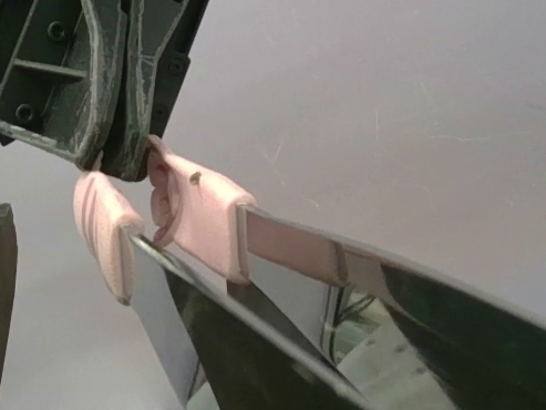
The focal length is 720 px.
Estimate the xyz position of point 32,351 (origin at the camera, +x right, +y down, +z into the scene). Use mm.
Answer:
(-258, 159, 749)

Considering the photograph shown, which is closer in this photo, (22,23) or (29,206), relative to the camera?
(22,23)

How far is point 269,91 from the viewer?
2.260 ft

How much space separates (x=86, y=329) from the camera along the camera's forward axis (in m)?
0.747

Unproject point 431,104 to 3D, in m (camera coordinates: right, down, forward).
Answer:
(0.145, -0.096, 0.716)

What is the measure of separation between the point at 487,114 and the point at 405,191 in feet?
0.340

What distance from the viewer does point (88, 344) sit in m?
0.753

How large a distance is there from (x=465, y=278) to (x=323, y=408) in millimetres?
725

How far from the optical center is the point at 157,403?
786 millimetres

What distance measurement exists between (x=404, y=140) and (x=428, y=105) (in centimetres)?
3.9

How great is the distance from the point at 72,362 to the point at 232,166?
10.86 inches

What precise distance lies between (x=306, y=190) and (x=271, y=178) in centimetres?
3.6

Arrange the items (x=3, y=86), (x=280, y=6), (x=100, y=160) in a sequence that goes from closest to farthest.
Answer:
(x=100, y=160) → (x=3, y=86) → (x=280, y=6)

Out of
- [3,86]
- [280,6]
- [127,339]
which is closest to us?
[3,86]

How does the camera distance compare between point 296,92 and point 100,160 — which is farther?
point 296,92

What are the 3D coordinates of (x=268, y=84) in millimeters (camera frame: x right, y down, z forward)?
(-6, -114, 687)

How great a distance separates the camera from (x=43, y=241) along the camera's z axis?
0.707 meters

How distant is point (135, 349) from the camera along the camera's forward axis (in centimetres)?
76.2

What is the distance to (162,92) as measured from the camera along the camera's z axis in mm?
252

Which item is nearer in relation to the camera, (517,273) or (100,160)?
(100,160)

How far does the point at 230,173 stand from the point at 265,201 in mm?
44

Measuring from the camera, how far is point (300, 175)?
721 mm

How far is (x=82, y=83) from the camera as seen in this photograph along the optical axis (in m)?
0.195
